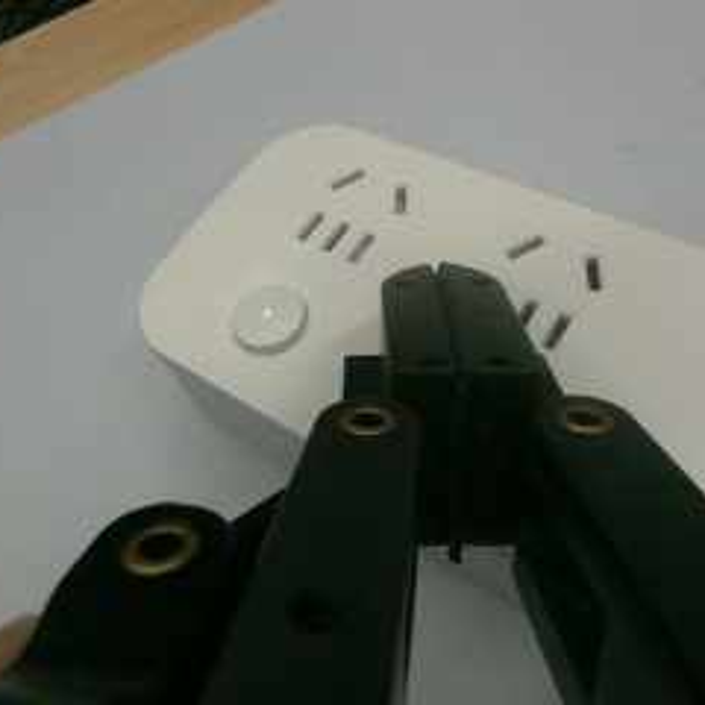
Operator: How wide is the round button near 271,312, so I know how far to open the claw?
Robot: 1.5 centimetres.
